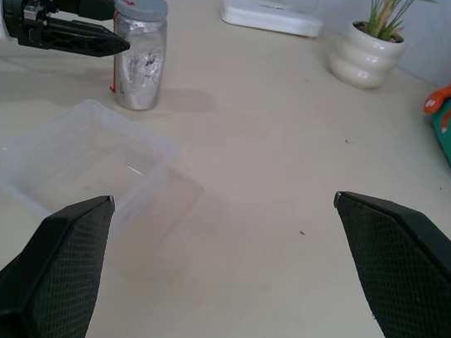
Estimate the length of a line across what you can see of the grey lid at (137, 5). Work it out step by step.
Physical size ~ 4.8 cm
Endpoints: (115, 4), (167, 8)
Apparent size = sqrt((167 - 115)**2 + (8 - 4)**2) = 52 px
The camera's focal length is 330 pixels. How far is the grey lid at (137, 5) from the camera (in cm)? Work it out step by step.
Distance from the camera = focal length * physical size / apparent size = 330 * 4.8 / 52 = 30.5 cm
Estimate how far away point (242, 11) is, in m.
0.63
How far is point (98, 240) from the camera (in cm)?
8.9
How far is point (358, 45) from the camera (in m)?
0.52
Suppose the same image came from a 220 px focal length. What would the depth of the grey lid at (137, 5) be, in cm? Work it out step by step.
Distance from the camera = focal length * physical size / apparent size = 220 * 4.8 / 52 = 20.3 cm
